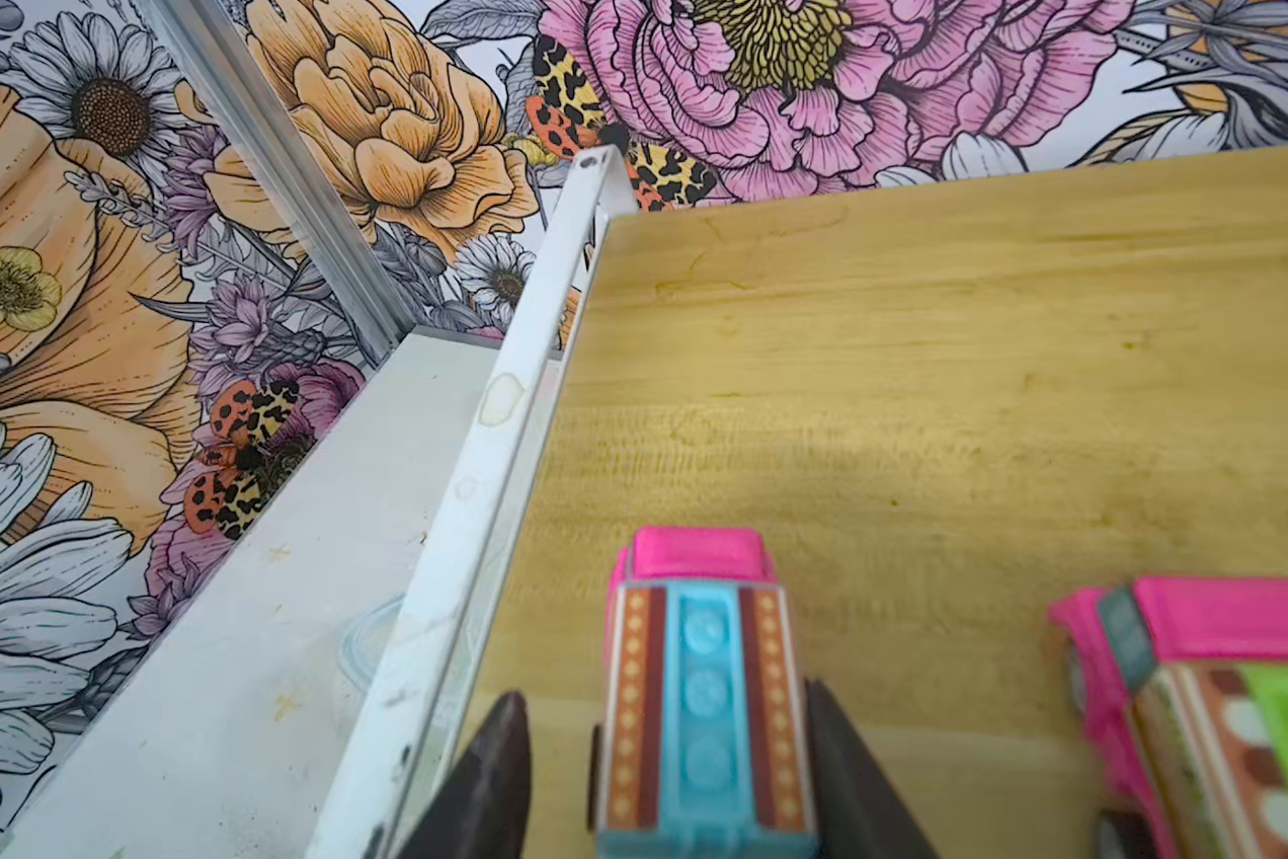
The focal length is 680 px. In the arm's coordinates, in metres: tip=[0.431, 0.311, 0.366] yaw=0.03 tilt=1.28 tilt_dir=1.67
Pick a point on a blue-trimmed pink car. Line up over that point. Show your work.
Blue-trimmed pink car: at (702, 673)
Going straight down, the gripper lands at: (654, 726)
Error right in the picture ~ 0.008 m
Error up in the picture ~ 0.004 m
Picture right, in the arm's axes = (cos(yaw), sin(yaw)) = (cos(0.03), sin(0.03)) = (1.000, 0.030)
Picture up, in the arm's axes = (-sin(yaw), cos(yaw)) = (-0.030, 1.000)
Move = error right * picture right + error up * picture up = 0.008 * (1.000, 0.030) + 0.004 * (-0.030, 1.000) = (0.008, 0.004) m
Goal = tip + move = (0.431, 0.311) + (0.008, 0.004) = (0.439, 0.315) m
Length of the move = sqrt(0.008**2 + 0.004**2) = 0.009 m
Lined up before the move (within 0.02 m)? 0.009 < 0.02, so yes
